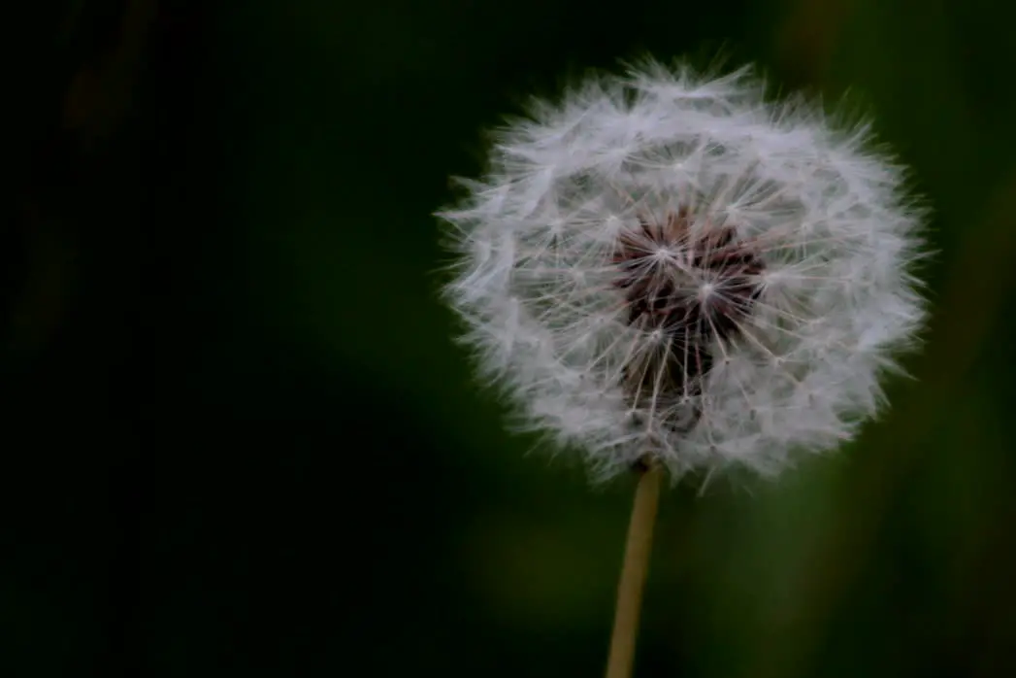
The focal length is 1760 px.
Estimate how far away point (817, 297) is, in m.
0.156
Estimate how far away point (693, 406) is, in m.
0.145
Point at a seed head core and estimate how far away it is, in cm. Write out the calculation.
Position in the image: (682, 309)
Opposite edges: (665, 425), (695, 220)
Apparent span = √((695 - 665)² + (425 - 220)²) = 207 px
Real span ≈ 1.7 cm
Distance = focal length × real span / apparent span = 1760 × 1.7 / 207 = 14.5 cm
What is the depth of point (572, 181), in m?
0.162
